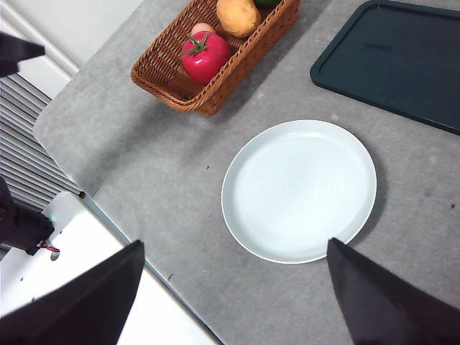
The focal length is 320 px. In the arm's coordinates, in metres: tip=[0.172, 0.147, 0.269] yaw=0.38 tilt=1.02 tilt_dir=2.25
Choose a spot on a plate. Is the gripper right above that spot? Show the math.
Plate: pixel (299, 187)
Going straight down, the gripper lands at: (346, 332)
Gap right in the picture ≈ -0.026 m
Gap up in the picture ≈ 0.160 m
Picture right, in the arm's axes = (cos(yaw), sin(yaw)) = (cos(0.38), sin(0.38)) = (0.929, 0.371)
Picture up, in the arm's axes = (-sin(yaw), cos(yaw)) = (-0.371, 0.929)
Move = gap right × picture right + gap up × picture up = -0.026 × (0.929, 0.371) + 0.160 × (-0.371, 0.929) = (-0.084, 0.139) m
New position = tip + move = (0.172, 0.147) + (-0.084, 0.139) = (0.088, 0.286) m
Distance to move = √((-0.084)² + 0.139²) = 0.162 m
Lined up (within 0.02 m)? 0.162 ≥ 0.02, so no
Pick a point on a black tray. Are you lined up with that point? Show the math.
Black tray: pixel (392, 59)
Going straight down, the gripper lands at: (346, 332)
Gap right in the picture ≈ 0.116 m
Gap up in the picture ≈ 0.315 m
Picture right, in the arm's axes = (cos(yaw), sin(yaw)) = (cos(0.38), sin(0.38)) = (0.929, 0.371)
Picture up, in the arm's axes = (-sin(yaw), cos(yaw)) = (-0.371, 0.929)
Move = gap right × picture right + gap up × picture up = 0.116 × (0.929, 0.371) + 0.315 × (-0.371, 0.929) = (-0.009, 0.336) m
New position = tip + move = (0.172, 0.147) + (-0.009, 0.336) = (0.163, 0.483) m
Distance to move = √((-0.009)² + 0.336²) = 0.336 m
Lined up (within 0.02 m)? 0.336 ≥ 0.02, so no
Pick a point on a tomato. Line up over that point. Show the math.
Tomato: pixel (205, 50)
Going straight down, the gripper lands at: (346, 332)
Gap right in the picture ≈ -0.124 m
Gap up in the picture ≈ 0.375 m
Picture right, in the arm's axes = (cos(yaw), sin(yaw)) = (cos(0.38), sin(0.38)) = (0.929, 0.371)
Picture up, in the arm's axes = (-sin(yaw), cos(yaw)) = (-0.371, 0.929)
Move = gap right × picture right + gap up × picture up = -0.124 × (0.929, 0.371) + 0.375 × (-0.371, 0.929) = (-0.254, 0.302) m
New position = tip + move = (0.172, 0.147) + (-0.254, 0.302) = (-0.082, 0.449) m
Distance to move = √((-0.254)² + 0.302²) = 0.395 m
Already lined up (within 0.02 m)? 0.395 ≥ 0.02, so no
